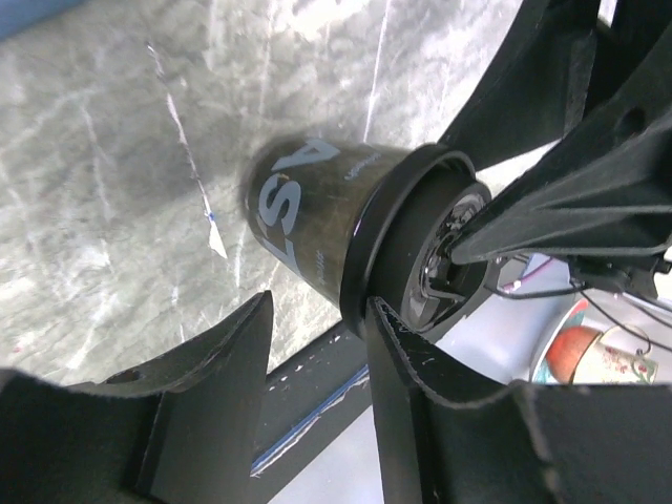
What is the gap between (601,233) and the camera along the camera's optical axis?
16.0 centimetres

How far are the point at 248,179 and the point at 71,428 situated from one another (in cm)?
18.3

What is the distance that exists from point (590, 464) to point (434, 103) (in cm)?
29.7

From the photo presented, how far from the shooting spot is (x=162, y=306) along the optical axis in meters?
0.210

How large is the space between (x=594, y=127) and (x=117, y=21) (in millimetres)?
170

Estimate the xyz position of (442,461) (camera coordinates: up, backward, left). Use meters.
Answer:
(-0.028, -0.056, -0.015)

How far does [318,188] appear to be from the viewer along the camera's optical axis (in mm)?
171

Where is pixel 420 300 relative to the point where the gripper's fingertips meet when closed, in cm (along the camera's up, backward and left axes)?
(-0.1, -1.4, -4.0)

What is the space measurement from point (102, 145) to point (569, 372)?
83.2cm

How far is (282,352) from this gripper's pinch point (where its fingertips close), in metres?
0.152

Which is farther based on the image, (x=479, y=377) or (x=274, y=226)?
(x=274, y=226)

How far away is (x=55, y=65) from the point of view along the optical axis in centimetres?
14.4

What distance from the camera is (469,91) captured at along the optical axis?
1.047 ft

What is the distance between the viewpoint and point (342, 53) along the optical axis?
0.737 feet

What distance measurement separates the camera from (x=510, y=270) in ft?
1.715

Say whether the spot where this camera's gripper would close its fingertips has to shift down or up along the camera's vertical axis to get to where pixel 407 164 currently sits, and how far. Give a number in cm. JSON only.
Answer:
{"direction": "up", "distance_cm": 5.0}

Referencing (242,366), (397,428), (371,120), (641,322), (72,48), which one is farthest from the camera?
(641,322)

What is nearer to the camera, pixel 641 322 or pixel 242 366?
pixel 242 366

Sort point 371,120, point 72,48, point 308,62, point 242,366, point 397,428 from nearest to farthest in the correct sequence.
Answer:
point 397,428 → point 242,366 → point 72,48 → point 308,62 → point 371,120

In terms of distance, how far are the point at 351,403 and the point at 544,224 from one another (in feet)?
0.876

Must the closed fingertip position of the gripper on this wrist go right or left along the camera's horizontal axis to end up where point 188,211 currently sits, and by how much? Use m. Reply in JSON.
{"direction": "left", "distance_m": 0.065}

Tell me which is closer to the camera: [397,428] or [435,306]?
[397,428]

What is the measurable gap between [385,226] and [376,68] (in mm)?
144

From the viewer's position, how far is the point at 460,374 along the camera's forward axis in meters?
0.079

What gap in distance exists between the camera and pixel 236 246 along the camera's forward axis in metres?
0.227

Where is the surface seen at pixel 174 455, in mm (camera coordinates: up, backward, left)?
(-31, -62, 24)

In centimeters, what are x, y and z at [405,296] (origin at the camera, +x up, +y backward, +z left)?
(-1.5, -14.7, -2.5)
